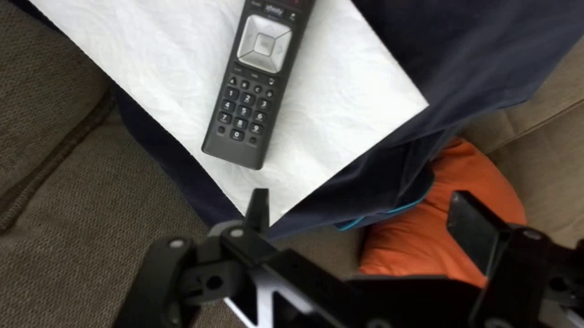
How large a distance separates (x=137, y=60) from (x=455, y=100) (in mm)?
291

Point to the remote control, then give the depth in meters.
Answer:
[260, 77], 0.247 meters

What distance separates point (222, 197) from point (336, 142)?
12.7cm

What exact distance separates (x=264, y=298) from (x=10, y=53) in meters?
0.306

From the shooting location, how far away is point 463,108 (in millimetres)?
350

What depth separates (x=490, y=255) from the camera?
0.127 meters

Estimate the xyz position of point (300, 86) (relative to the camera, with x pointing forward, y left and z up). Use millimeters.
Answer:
(268, -5, 63)

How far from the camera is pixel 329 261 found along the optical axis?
1.725 feet

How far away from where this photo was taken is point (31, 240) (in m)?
0.276

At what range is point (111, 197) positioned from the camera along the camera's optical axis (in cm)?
31.4

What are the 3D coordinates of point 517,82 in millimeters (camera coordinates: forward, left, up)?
(355, -236, 88)

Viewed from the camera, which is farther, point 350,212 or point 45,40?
point 350,212

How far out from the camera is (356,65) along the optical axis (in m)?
0.259

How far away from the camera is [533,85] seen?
364 mm

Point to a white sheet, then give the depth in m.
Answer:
(337, 114), 0.277 m

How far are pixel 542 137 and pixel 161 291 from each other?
796 millimetres

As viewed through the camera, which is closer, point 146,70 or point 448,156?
point 146,70

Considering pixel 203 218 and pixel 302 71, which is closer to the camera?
pixel 302 71

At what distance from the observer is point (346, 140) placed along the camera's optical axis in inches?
11.23
